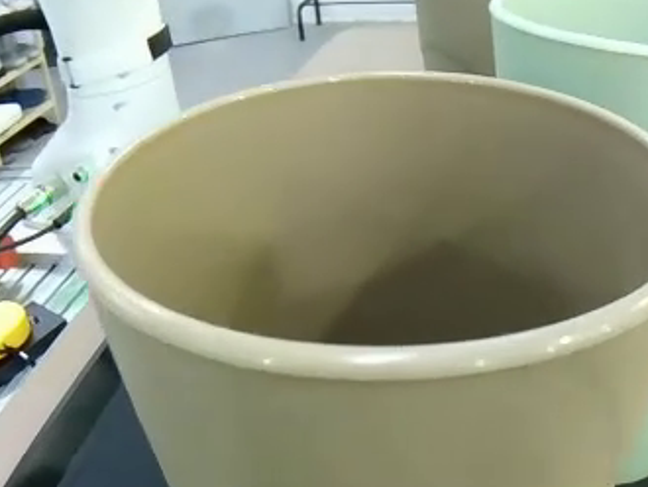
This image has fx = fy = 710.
Which of the two, point 8,448 or point 232,244, is further from the camera? Tell me briefly.
=> Point 8,448 is deeper.
How far back is point 407,16 relative to point 101,234, as seen by the camera? Tell me briefly.
=> It's 384.7 cm deeper.
Tell me the distance between the camera and point 101,197. Tell me briefly.
=> Point 101,197 sits about 9.2 cm away.
